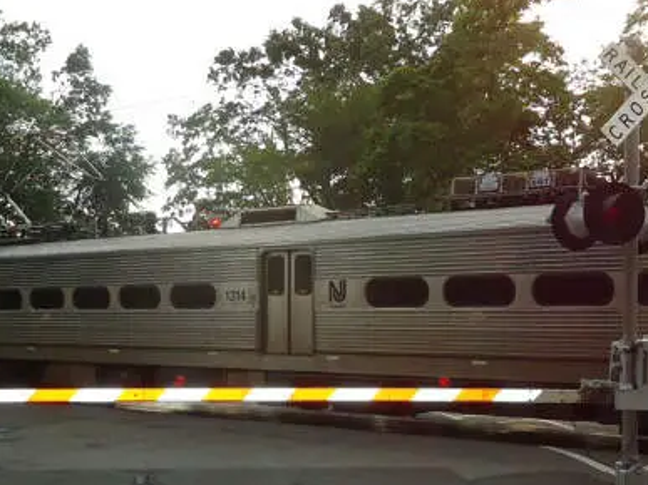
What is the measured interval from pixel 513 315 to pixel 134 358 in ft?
26.6

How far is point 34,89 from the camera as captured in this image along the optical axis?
54850mm

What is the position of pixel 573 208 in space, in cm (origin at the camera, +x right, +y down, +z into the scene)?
(228, -31, 964)

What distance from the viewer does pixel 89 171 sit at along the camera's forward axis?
4707 centimetres

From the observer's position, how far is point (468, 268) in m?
15.0

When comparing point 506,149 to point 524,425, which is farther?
point 506,149

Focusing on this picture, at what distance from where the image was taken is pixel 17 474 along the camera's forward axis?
37.4 ft

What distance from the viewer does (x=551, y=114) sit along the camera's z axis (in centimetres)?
2966

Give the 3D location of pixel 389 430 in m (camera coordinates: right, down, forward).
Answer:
(0.98, 2.83, 15.73)

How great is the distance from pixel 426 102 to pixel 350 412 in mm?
13707

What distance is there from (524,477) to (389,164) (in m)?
19.6

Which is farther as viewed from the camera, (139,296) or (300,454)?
(139,296)

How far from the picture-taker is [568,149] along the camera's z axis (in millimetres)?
29640

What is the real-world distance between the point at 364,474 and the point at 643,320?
4442 millimetres

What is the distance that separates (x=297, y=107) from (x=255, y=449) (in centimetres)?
2963

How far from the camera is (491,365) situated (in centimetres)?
1475

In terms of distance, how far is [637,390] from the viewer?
8910 mm

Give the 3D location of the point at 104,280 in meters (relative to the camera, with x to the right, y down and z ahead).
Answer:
(-4.24, 0.73, 20.22)

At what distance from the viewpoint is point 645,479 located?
911 centimetres

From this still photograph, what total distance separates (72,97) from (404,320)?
43517mm

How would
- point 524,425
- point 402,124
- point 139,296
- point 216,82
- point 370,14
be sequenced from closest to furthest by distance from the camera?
point 524,425
point 139,296
point 402,124
point 370,14
point 216,82

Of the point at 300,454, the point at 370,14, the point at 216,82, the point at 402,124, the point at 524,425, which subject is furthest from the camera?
the point at 216,82

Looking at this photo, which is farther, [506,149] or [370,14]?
[370,14]
